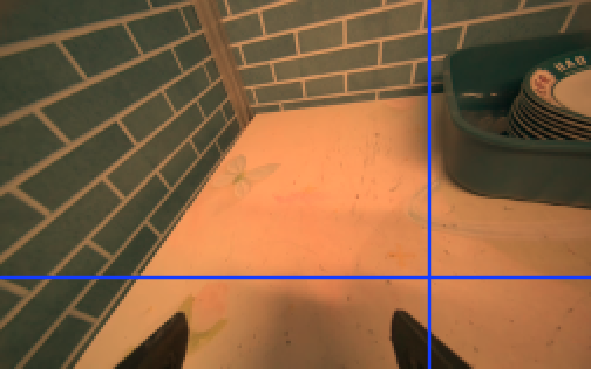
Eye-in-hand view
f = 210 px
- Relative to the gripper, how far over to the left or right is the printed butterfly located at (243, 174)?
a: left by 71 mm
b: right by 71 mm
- a
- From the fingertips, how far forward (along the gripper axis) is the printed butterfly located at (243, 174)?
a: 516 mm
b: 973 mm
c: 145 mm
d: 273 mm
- d
